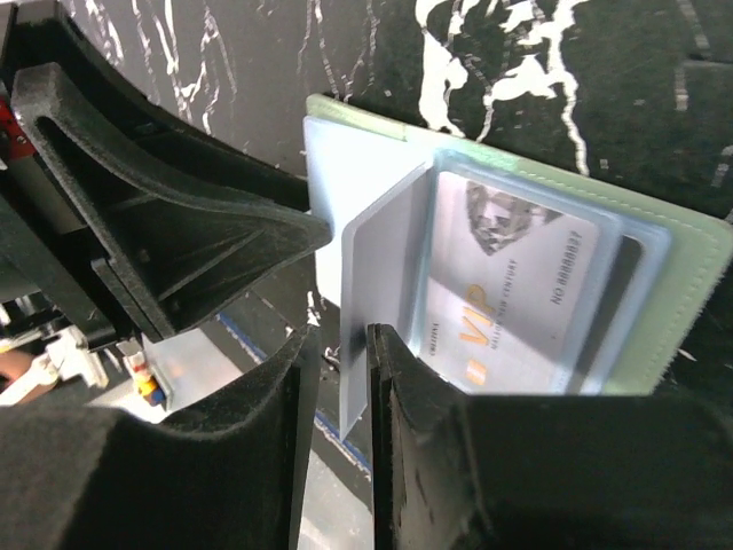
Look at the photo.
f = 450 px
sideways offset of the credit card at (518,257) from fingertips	5 cm right
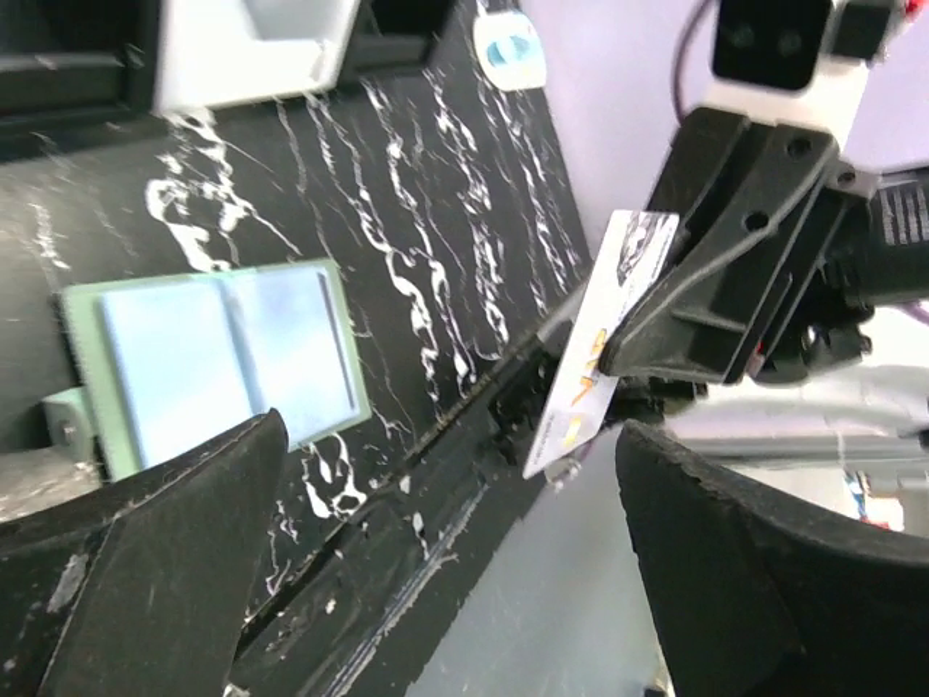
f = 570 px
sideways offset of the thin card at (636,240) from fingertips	5 cm right
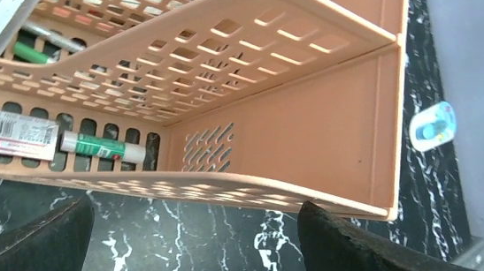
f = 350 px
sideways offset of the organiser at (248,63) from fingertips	3 cm right
